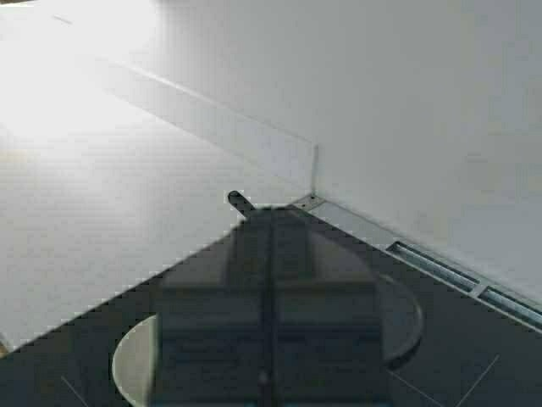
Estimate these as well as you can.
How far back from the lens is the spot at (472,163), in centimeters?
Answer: It's about 71.7 centimeters away.
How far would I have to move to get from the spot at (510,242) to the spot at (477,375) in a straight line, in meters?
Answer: 0.192 meters
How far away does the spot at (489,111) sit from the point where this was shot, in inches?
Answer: Estimated at 26.5 inches.
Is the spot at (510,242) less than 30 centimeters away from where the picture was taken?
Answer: no
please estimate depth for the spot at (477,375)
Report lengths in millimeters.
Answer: Close to 619 millimeters.
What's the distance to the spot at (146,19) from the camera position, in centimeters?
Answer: 109.4 centimeters, roughly.
